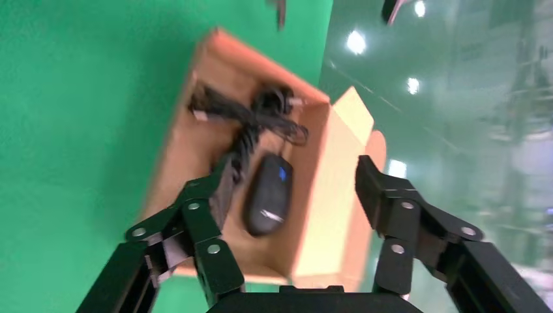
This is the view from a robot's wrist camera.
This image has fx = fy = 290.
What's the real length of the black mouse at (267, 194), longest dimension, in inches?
Roughly 4.2 inches.
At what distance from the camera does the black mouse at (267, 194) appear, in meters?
Around 0.364 meters.
